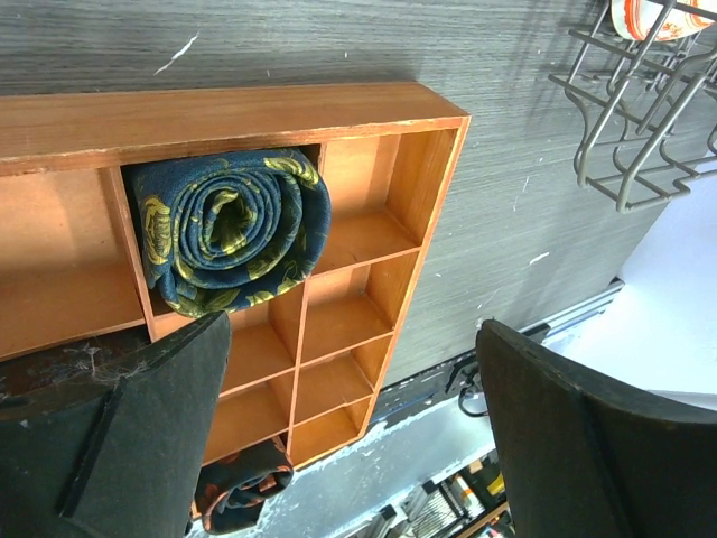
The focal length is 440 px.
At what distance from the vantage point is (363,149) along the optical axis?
26.7cm

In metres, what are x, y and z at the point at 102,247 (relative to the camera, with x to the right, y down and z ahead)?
(-0.129, -0.012, 0.219)

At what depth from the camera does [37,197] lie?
0.189m

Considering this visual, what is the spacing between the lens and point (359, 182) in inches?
11.12

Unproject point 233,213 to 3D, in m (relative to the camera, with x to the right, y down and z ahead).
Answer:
(-0.061, -0.028, 0.214)

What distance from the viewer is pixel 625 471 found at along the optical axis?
67mm

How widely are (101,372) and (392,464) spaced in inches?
28.78

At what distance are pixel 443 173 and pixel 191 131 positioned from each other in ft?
0.461

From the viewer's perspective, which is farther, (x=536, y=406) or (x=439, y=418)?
(x=439, y=418)

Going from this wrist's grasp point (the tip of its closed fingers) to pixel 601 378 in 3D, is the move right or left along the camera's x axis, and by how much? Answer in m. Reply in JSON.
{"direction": "right", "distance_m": 0.053}

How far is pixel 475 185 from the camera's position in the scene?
0.358 m

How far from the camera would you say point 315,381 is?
1.282ft

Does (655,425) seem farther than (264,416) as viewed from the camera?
No

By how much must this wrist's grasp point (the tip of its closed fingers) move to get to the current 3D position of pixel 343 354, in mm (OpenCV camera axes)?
(-12, 62, 264)

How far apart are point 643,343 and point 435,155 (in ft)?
2.421

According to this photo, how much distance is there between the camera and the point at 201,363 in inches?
4.77

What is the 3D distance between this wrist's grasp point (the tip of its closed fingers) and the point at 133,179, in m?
0.097

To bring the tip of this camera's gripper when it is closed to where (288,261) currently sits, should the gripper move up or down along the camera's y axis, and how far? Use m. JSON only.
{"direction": "up", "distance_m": 0.022}

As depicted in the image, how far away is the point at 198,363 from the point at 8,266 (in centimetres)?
14.6

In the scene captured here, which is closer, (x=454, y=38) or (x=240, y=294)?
(x=240, y=294)

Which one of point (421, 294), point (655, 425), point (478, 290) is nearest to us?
point (655, 425)

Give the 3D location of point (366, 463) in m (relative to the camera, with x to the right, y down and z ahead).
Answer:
(0.012, 0.295, 0.667)

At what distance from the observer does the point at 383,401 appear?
21.65 inches

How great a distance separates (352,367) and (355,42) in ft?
0.916

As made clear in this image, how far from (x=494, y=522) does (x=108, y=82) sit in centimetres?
339.4

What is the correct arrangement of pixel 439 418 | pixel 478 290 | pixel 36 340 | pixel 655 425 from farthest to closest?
1. pixel 439 418
2. pixel 478 290
3. pixel 36 340
4. pixel 655 425

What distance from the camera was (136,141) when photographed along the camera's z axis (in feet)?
0.510
